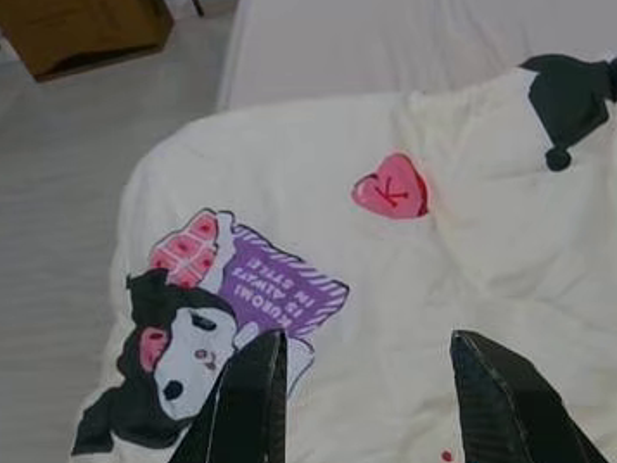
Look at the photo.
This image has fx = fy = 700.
**Quick sanity check: the spot at pixel <349, 277> more than 40 cm out from the camera? True or false?**
true

**Quick sanity check: the spot at pixel <296, 334> more than 90 cm out from the camera? True or false?**
false

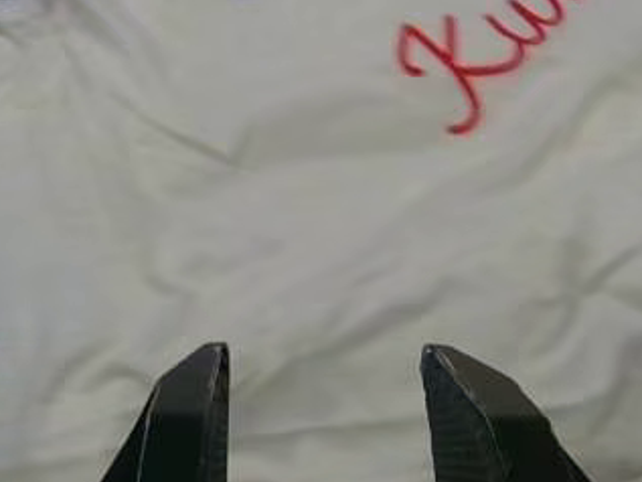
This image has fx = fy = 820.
**Quick sanity check: the spot at pixel <574, 150> more than 50 cm out from the camera? True or false?**
false

**Quick sanity check: the spot at pixel <387, 244> more than 58 cm out from the camera? True or false?**
false

